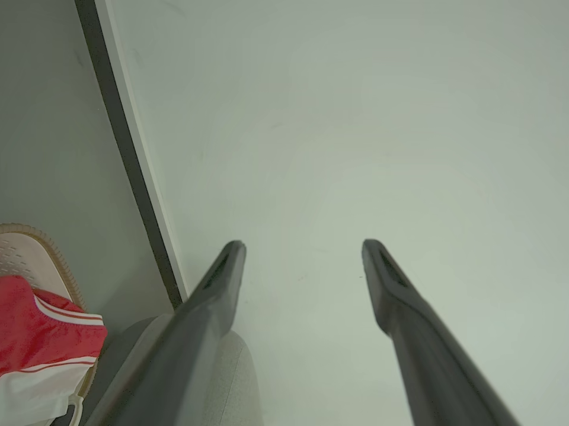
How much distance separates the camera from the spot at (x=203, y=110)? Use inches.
Approx. 24.6 in
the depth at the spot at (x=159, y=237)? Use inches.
Approx. 32.3 in
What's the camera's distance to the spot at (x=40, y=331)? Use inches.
Approx. 14.8 in
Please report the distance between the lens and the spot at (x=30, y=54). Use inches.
Approx. 18.8 in
